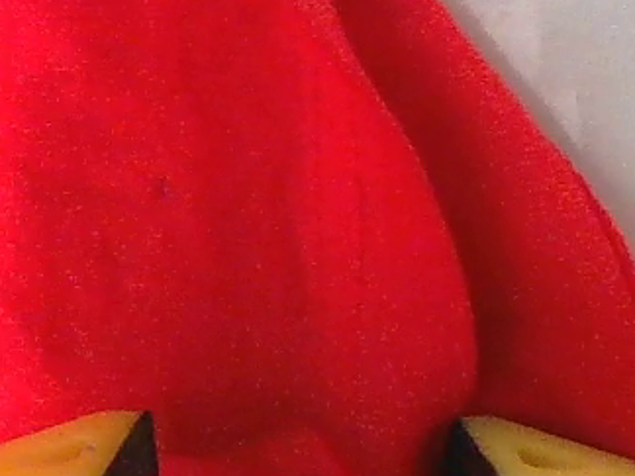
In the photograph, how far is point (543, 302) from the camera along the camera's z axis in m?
0.08

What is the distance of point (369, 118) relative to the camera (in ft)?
0.28

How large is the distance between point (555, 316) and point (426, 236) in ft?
0.05

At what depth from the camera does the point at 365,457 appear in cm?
9.2

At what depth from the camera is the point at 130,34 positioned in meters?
0.10

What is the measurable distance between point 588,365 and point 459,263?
17mm

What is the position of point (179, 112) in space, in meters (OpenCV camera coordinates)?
(-0.017, -0.016, 0.096)

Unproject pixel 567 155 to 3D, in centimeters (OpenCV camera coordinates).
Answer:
(2.8, -0.9, 8.6)

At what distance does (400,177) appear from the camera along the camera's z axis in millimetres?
84

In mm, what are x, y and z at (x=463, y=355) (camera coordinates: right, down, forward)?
(16, 13, 86)

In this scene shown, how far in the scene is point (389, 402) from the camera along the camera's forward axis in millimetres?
88

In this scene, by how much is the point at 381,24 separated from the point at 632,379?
0.145 ft

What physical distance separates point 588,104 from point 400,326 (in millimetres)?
32

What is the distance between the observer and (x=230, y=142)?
0.09 metres

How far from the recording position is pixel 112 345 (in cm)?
10.3

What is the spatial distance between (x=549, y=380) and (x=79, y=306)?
0.06 metres

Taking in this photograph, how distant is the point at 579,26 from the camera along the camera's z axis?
0.08 m
